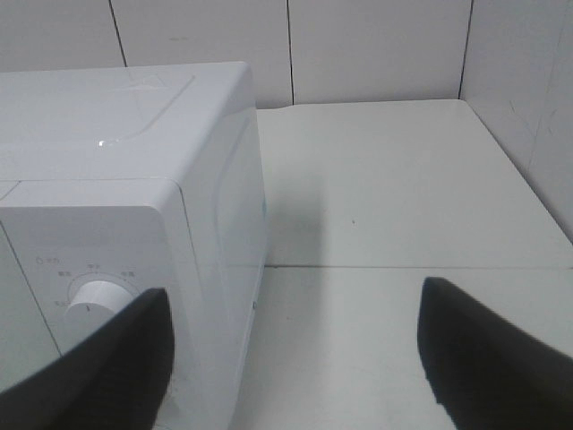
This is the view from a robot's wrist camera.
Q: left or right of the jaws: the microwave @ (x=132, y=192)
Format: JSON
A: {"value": "left"}
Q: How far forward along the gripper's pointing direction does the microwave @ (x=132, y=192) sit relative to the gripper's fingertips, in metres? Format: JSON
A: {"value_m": 0.117}
